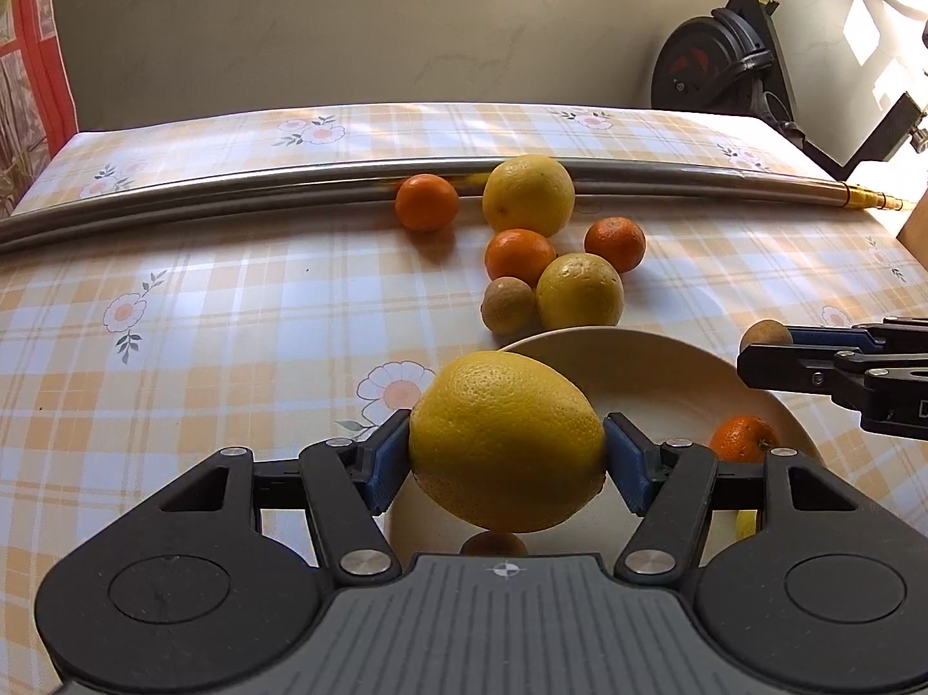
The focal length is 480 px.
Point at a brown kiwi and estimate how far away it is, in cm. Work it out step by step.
Pixel: (508, 307)
Edges: (480, 312), (535, 303)
Size in the image = sqrt((535 - 480)**2 + (312 - 303)**2) = 56 px
Physical size ~ 2.8 cm
Distance = focal length * physical size / size in the image = 480 * 2.8 / 56 = 24.0 cm
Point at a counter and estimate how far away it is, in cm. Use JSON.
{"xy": [192, 283], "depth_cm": 24.4}
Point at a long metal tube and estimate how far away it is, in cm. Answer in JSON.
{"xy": [257, 187], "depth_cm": 28.1}
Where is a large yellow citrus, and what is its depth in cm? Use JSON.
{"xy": [506, 441], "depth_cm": 11.9}
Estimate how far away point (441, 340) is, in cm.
24.6
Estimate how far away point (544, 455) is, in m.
0.119
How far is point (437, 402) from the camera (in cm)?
12.4
